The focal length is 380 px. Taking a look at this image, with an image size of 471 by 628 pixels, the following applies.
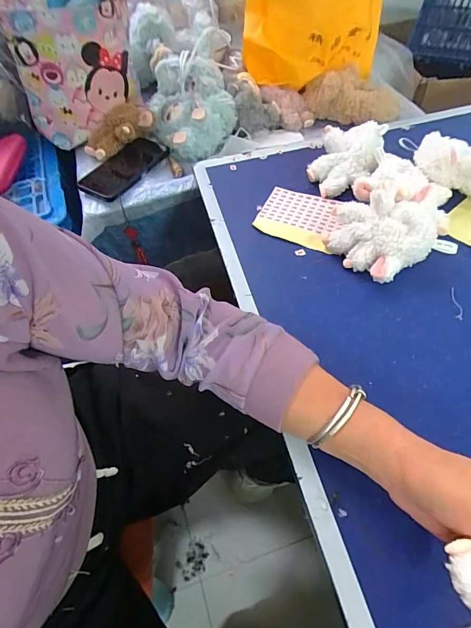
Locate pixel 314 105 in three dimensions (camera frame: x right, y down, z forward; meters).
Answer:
(0.142, -0.373, 0.675)

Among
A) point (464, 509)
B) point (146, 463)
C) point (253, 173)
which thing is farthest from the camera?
point (253, 173)

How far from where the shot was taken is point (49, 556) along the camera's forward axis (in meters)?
0.31

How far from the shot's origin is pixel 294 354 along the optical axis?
35.2 centimetres

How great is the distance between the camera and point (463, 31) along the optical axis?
1244 mm

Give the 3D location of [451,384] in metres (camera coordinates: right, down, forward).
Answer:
(0.225, 0.074, 0.392)

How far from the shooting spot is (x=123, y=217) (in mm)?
614

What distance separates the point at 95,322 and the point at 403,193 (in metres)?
0.40

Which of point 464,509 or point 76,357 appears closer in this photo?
point 464,509

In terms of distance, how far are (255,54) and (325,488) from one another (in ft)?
2.32

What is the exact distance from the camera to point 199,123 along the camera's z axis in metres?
0.62

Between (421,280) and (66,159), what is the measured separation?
63.2 centimetres

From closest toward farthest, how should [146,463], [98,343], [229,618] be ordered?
[98,343] < [146,463] < [229,618]

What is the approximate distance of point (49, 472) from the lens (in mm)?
287

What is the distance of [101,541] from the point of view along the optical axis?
40.7 cm

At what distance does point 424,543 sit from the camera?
0.31 m

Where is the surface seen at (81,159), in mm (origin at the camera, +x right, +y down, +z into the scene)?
(-275, -276, 674)

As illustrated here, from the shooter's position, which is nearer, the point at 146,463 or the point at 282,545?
the point at 146,463

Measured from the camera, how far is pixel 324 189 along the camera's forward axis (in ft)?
1.80

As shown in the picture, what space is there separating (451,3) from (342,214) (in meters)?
1.26

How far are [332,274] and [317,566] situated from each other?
0.60 metres

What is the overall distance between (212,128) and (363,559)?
62.8 cm
